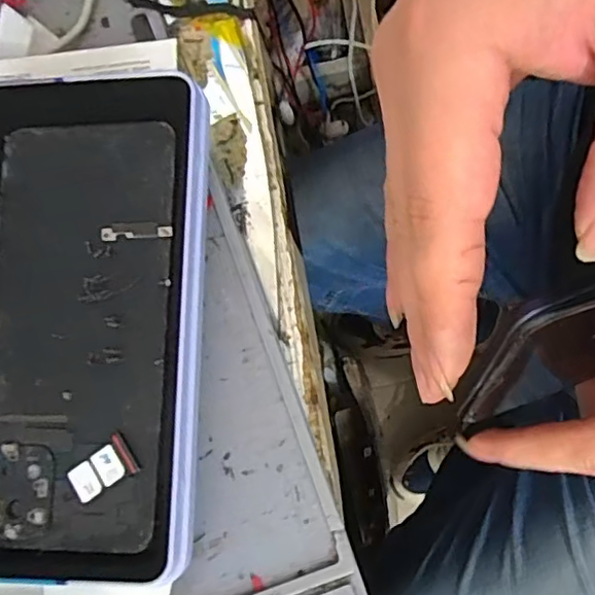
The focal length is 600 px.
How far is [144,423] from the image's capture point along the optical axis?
218 mm

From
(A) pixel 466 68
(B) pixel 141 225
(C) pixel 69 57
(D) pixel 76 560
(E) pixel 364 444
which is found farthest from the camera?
(E) pixel 364 444

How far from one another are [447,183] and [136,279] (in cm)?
13.2

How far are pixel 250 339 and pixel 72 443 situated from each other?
75mm

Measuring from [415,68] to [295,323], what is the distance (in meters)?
0.119

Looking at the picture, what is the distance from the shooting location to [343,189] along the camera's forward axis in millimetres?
517

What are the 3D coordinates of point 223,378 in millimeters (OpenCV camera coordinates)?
(-28, 32, 233)

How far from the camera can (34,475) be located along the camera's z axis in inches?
8.78

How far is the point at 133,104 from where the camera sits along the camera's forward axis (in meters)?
0.245

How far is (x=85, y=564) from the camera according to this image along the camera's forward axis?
209 millimetres

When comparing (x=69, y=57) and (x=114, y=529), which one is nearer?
(x=114, y=529)

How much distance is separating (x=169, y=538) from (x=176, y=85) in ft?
0.549

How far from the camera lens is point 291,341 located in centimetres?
23.7

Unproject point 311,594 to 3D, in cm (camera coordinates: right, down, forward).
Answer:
(0.5, 10.7, 20.9)

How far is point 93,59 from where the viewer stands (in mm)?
266

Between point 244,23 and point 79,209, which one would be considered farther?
point 244,23

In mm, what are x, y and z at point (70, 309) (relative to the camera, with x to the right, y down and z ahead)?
(-86, 5, 234)

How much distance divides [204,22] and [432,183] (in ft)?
0.580

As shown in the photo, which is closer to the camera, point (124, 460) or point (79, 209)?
point (124, 460)

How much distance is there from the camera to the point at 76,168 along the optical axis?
9.79 inches

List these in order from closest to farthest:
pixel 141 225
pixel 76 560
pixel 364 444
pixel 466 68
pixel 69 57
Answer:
pixel 466 68 → pixel 76 560 → pixel 141 225 → pixel 69 57 → pixel 364 444

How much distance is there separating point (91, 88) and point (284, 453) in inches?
6.30

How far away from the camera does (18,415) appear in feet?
0.756
